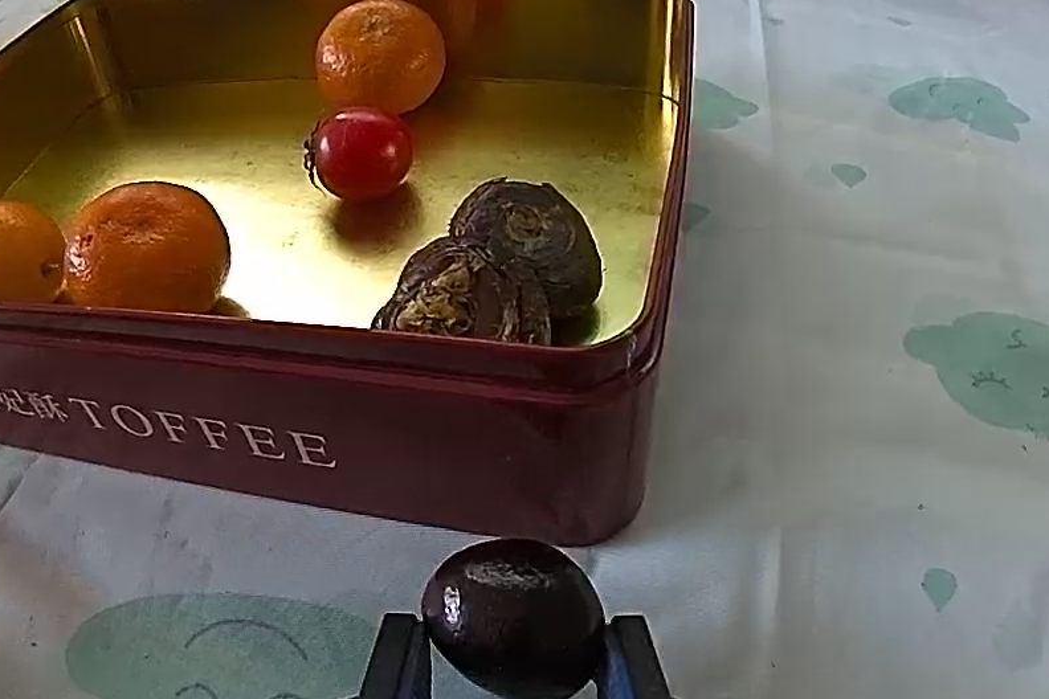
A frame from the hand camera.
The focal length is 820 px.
Sliding the dark purple fruit at [511, 612] over to the small red tomato at [356, 152] would move it in the image in this vertical direction: up.
the depth move for the dark purple fruit at [511, 612] to reach the small red tomato at [356, 152], relative to the camera, is farther
For horizontal centring in the image, the small red tomato at [356, 152] has to move to the right.
